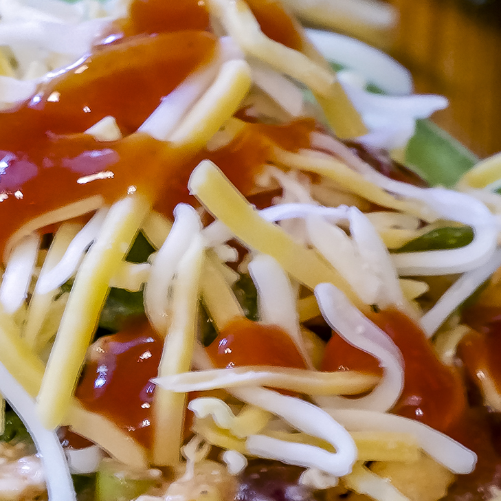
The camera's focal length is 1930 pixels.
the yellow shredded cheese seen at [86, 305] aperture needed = 0.3 cm
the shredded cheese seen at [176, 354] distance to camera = 16.9 cm
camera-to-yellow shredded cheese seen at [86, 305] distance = 16.9 cm
